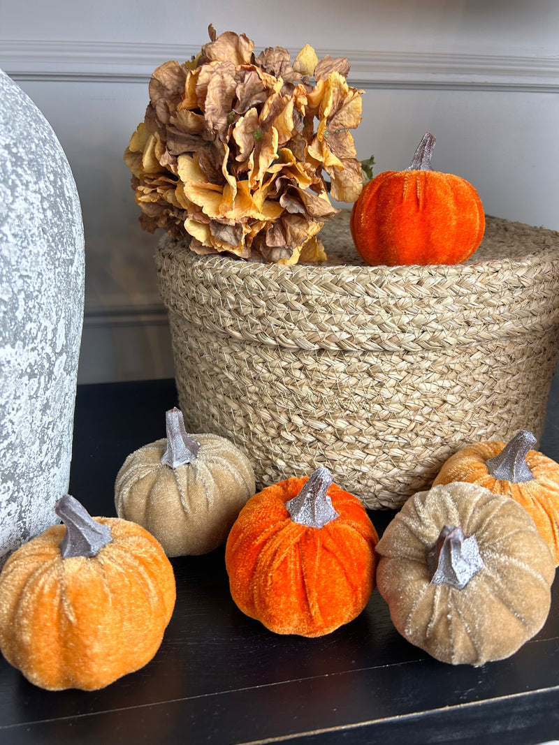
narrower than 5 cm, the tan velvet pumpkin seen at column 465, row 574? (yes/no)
No.
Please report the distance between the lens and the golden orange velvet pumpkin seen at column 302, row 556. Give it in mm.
About 536 mm from the camera.
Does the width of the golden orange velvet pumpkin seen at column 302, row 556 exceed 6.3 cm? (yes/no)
Yes.
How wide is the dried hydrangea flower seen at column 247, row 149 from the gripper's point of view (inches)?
I'd put it at 6.0 in.
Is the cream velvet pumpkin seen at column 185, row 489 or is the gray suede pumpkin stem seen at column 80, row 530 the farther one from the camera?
The cream velvet pumpkin lies farther out.
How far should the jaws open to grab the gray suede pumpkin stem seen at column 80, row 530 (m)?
Looks like 0.021 m.
